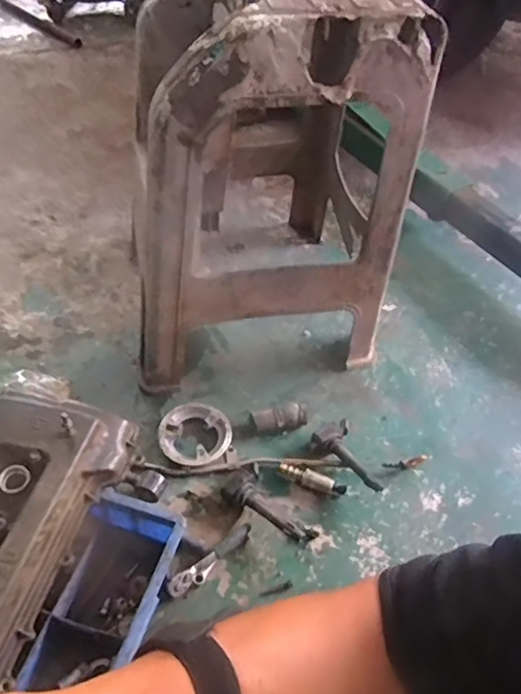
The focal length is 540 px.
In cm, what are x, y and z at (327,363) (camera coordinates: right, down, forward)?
(13.1, 3.2, 105.0)

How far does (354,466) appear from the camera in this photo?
34.36 inches

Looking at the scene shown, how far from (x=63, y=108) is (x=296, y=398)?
0.986 meters

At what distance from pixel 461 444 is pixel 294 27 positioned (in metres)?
0.714

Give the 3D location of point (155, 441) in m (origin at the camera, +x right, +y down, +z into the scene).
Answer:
(-0.176, 0.158, 0.910)

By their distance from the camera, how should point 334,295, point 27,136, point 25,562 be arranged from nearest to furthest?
point 25,562 < point 334,295 < point 27,136

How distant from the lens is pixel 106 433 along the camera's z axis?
28.96 inches

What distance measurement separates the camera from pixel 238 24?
0.602 meters

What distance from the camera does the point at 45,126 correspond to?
1369 millimetres

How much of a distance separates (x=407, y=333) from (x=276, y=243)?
0.364 metres

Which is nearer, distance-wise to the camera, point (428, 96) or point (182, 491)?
point (428, 96)

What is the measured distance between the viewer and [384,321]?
1136 millimetres

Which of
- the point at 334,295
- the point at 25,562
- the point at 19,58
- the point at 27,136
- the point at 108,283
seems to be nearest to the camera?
the point at 25,562

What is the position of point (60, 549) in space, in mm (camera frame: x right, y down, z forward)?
(-246, 250, 667)

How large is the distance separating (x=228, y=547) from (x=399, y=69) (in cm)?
68.3

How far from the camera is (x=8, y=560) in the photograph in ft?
1.988

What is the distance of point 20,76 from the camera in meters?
1.487

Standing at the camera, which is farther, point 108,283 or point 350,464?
point 108,283

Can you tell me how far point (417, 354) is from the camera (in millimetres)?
1084

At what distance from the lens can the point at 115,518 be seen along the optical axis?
2.519 feet

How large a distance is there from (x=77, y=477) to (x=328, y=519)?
390 mm

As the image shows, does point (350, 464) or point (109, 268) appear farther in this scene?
point (109, 268)

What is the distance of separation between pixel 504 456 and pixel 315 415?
1.107 feet
